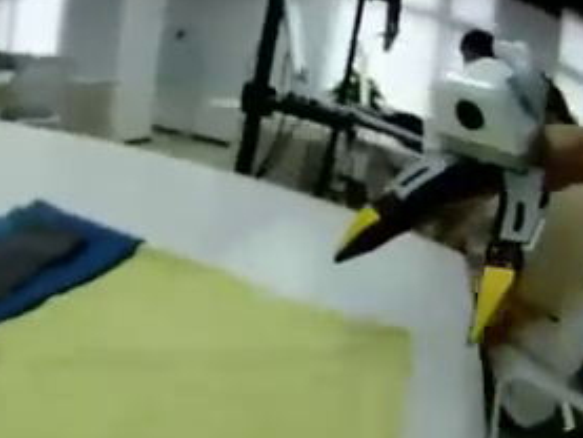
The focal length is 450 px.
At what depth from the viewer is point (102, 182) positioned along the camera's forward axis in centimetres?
54.3

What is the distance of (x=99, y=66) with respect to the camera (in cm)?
398.7

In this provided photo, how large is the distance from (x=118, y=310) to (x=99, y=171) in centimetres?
36.7

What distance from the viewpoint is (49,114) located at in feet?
6.851

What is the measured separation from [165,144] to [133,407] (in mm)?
4610

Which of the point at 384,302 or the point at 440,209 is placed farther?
the point at 384,302

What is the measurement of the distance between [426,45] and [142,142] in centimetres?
313.0

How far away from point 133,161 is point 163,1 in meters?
4.389

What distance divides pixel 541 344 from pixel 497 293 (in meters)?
0.672

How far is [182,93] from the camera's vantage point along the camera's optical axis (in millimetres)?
4925

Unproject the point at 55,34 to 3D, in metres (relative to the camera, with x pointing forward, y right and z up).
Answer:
(4.283, -2.435, 2.234)

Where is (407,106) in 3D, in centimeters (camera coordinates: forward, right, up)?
(440.8, 122.5, 116.8)

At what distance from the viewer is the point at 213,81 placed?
4.827 m

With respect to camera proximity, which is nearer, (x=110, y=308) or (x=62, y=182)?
(x=110, y=308)

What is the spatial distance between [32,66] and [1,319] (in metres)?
2.385

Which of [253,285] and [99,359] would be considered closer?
[99,359]

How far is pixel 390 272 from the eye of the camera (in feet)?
1.585

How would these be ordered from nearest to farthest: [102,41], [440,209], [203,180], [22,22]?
[440,209] → [203,180] → [102,41] → [22,22]

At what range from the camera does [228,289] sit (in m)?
0.346

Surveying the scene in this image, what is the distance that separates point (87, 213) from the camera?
42.9 cm

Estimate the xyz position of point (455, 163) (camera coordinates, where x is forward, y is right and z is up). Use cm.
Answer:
(32.3, 12.6, 4.6)

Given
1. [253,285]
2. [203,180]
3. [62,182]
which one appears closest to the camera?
[253,285]

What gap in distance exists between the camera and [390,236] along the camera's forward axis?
0.339 m
